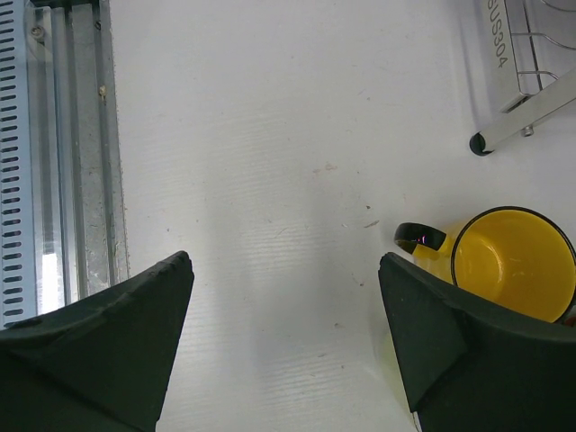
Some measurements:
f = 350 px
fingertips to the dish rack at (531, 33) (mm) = 308
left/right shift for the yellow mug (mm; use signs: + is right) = +194
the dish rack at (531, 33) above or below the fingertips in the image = above
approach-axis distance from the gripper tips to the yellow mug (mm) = 85
